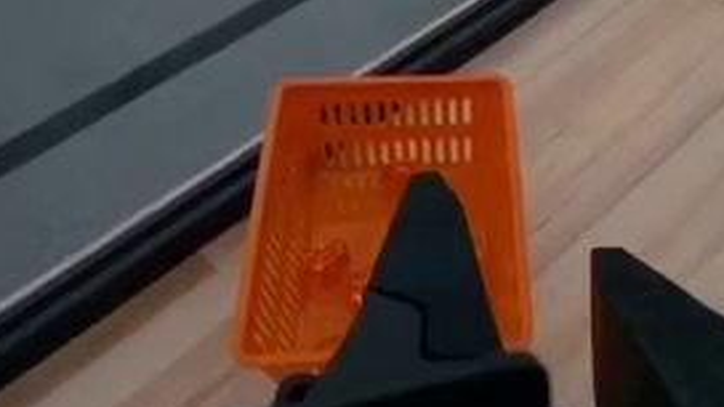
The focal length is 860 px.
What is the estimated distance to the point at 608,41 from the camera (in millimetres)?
517

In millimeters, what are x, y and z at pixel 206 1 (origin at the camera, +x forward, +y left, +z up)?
(1982, 334, 448)

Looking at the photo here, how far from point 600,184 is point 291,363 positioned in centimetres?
19.7

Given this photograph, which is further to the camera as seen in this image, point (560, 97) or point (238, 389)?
point (560, 97)

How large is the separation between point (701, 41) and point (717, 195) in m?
0.13

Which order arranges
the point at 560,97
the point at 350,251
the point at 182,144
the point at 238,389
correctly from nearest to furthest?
the point at 238,389
the point at 350,251
the point at 560,97
the point at 182,144

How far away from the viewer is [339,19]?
190.6cm

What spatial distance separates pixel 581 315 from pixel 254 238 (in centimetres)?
15.2

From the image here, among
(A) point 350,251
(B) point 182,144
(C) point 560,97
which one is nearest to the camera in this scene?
(A) point 350,251

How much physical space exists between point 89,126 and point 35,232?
0.822 feet

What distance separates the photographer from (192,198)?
44.5 cm

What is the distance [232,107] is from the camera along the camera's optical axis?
175.1 cm

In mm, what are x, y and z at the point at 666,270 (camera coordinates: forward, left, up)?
(407, -149, -33)

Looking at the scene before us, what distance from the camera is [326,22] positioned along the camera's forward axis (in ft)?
6.24

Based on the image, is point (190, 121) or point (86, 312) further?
point (190, 121)

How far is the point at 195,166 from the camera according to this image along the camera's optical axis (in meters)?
1.66

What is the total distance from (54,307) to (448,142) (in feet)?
0.64

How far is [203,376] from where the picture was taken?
0.40m

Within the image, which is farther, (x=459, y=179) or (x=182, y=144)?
(x=182, y=144)

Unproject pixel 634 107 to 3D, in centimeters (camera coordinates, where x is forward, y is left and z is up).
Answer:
(47.8, -15.7, 5.5)

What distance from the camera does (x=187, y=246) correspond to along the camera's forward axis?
445 millimetres

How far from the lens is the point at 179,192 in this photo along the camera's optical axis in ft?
1.47

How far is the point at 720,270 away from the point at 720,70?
14.9 cm
